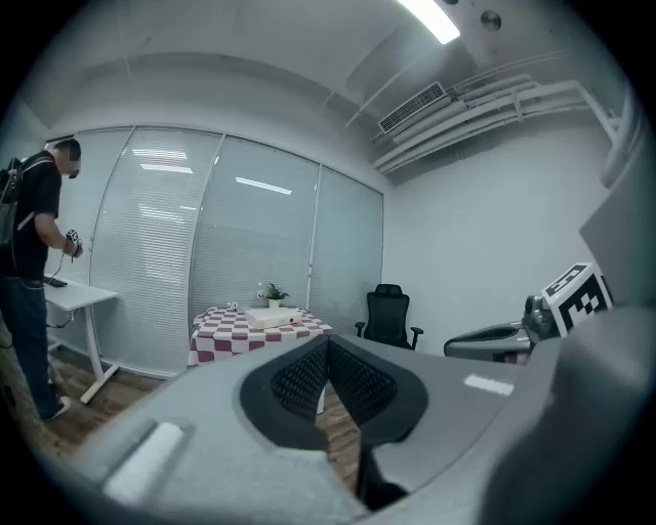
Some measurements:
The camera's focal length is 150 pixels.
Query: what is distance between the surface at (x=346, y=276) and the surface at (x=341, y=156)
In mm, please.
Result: Approximately 1572 millimetres.
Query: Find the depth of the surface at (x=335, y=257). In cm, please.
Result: Approximately 173.0 centimetres.
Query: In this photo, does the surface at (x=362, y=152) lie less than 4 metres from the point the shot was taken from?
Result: yes
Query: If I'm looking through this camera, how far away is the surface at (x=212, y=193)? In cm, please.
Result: About 112.4 centimetres.
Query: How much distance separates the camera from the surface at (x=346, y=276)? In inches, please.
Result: Looks like 70.8 inches.
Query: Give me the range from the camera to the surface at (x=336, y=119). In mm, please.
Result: It's about 1803 millimetres away.
